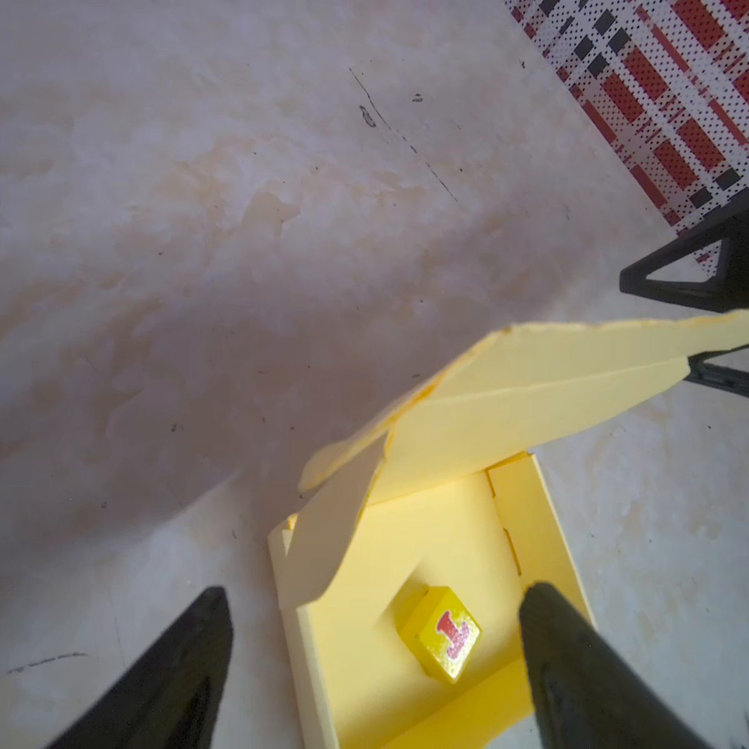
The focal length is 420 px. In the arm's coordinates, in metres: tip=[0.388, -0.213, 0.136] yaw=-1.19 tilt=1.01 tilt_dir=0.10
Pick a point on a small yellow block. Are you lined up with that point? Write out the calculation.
Small yellow block: pixel (439, 630)
Spot straight below the gripper: (264, 611)
Offset right in the picture ≈ 0.083 m
Offset up in the picture ≈ -0.008 m
Picture right, in the arm's axes = (cos(yaw), sin(yaw)) = (cos(-1.19), sin(-1.19)) = (0.372, -0.928)
Picture up, in the arm's axes = (-sin(yaw), cos(yaw)) = (0.928, 0.372)
Move = offset right × picture right + offset up × picture up = 0.083 × (0.372, -0.928) + (-0.008) × (0.928, 0.372) = (0.023, -0.080) m
Goal = tip + move = (0.388, -0.213) + (0.023, -0.080) = (0.411, -0.293) m
Length of the move = √(0.023² + (-0.080)²) = 0.083 m
Lined up (within 0.02 m)? 0.083 ≥ 0.02, so no
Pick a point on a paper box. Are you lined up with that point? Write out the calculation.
Paper box: pixel (430, 508)
Spot straight below the gripper: (264, 611)
Offset right in the picture ≈ 0.093 m
Offset up in the picture ≈ 0.050 m
Picture right, in the arm's axes = (cos(yaw), sin(yaw)) = (cos(-1.19), sin(-1.19)) = (0.372, -0.928)
Picture up, in the arm's axes = (-sin(yaw), cos(yaw)) = (0.928, 0.372)
Move = offset right × picture right + offset up × picture up = 0.093 × (0.372, -0.928) + 0.050 × (0.928, 0.372) = (0.081, -0.068) m
Goal = tip + move = (0.388, -0.213) + (0.081, -0.068) = (0.469, -0.281) m
Length of the move = √(0.081² + (-0.068)²) = 0.106 m
Lined up (within 0.02 m)? 0.106 ≥ 0.02, so no
